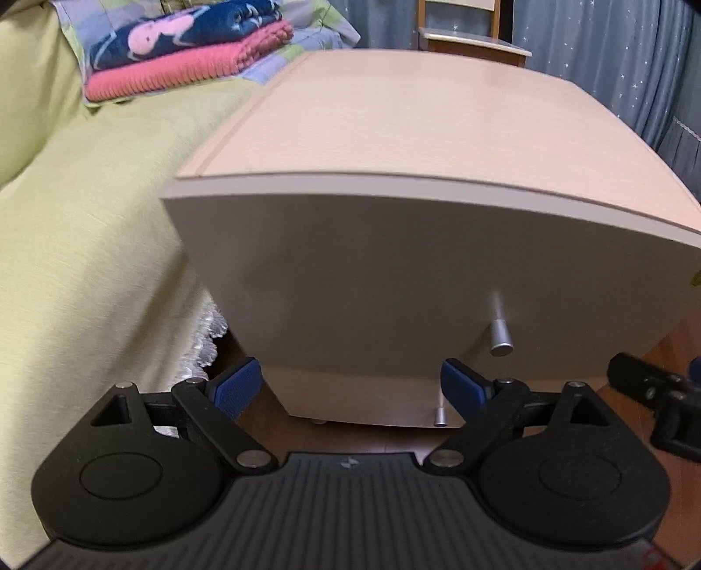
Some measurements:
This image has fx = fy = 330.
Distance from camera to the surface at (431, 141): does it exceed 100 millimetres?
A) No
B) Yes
B
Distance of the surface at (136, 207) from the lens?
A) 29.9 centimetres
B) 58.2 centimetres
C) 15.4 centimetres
A
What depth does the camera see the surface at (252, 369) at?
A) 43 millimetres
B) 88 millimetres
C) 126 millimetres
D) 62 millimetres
C
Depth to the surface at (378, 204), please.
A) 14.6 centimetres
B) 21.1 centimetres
A
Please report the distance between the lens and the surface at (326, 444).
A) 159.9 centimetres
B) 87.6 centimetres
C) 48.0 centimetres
C
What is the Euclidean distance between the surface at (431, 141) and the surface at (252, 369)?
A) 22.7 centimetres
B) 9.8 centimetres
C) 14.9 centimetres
C
